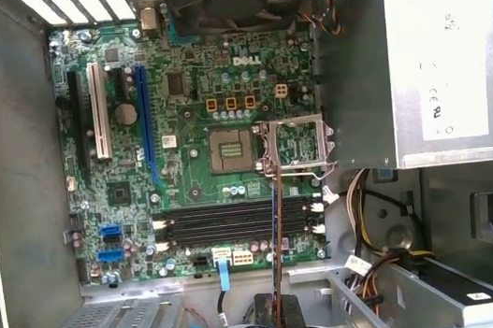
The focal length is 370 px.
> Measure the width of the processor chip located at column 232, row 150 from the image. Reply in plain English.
Width-wise, the processor chip located at column 232, row 150 comes in at 1.6 in.
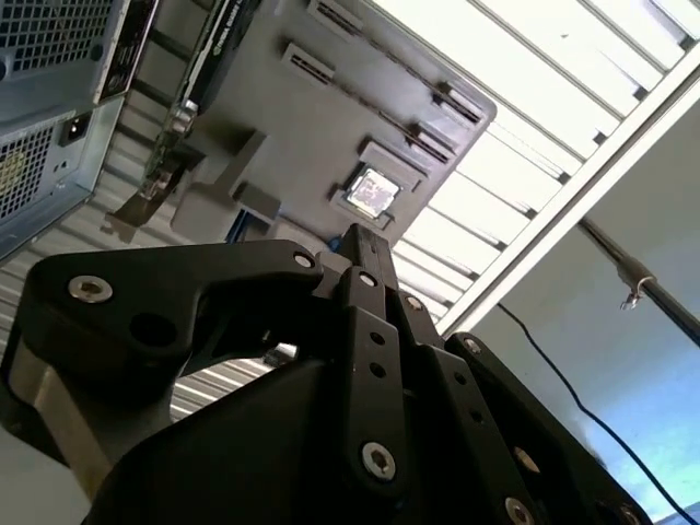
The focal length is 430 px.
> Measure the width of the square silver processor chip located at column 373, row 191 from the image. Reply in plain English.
Width-wise, the square silver processor chip located at column 373, row 191 comes in at 1.4 in.
